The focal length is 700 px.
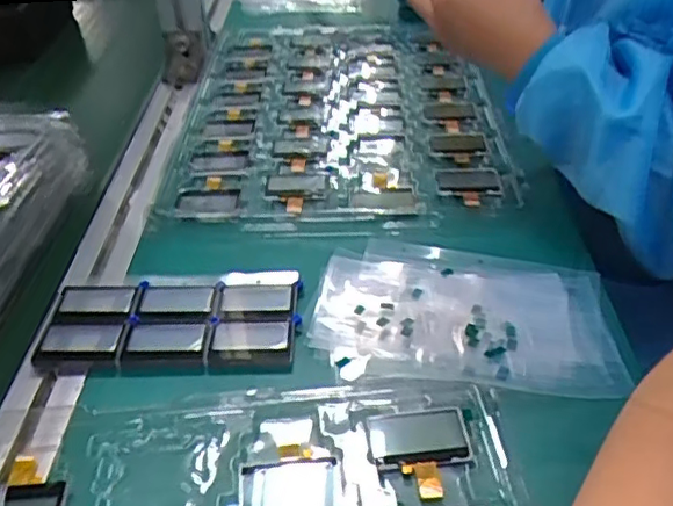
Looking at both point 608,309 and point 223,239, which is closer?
point 608,309

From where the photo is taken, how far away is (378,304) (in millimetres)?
405

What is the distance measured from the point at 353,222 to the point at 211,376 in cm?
15.1

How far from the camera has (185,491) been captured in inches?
12.62

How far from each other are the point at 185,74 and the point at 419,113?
24.2 centimetres

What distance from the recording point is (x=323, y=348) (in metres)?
0.387

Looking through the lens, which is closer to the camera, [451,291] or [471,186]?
[451,291]

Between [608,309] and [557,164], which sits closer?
[608,309]

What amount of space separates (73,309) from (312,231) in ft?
0.523

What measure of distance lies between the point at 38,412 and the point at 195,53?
16.83 inches

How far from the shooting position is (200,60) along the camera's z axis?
2.240ft

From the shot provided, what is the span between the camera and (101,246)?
0.481 m

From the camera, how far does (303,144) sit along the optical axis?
0.566 meters

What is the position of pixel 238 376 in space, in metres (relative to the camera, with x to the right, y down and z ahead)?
(-0.053, 0.067, 0.380)

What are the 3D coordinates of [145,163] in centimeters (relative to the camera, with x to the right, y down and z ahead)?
(-15.3, -7.2, 56.0)

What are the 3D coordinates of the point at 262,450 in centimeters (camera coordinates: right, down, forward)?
(-3.5, 9.4, 33.3)

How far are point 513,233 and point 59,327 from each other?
28.6 cm

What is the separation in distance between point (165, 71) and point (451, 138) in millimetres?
299

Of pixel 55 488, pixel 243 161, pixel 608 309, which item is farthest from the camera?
pixel 243 161

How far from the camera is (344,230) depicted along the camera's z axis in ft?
1.547

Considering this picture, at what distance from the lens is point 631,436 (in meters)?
0.266

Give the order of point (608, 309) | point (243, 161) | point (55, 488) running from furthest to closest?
point (243, 161) > point (608, 309) > point (55, 488)

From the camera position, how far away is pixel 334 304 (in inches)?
15.87
